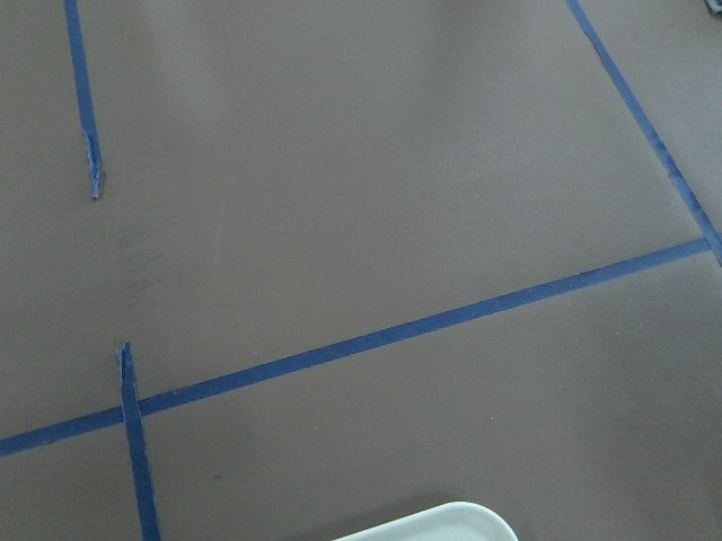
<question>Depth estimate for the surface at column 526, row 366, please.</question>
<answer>33.2 centimeters</answer>
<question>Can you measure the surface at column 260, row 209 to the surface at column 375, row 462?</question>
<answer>18.2 centimeters</answer>
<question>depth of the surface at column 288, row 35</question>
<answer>41.5 centimeters</answer>
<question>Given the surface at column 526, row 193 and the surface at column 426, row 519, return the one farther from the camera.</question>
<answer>the surface at column 526, row 193</answer>
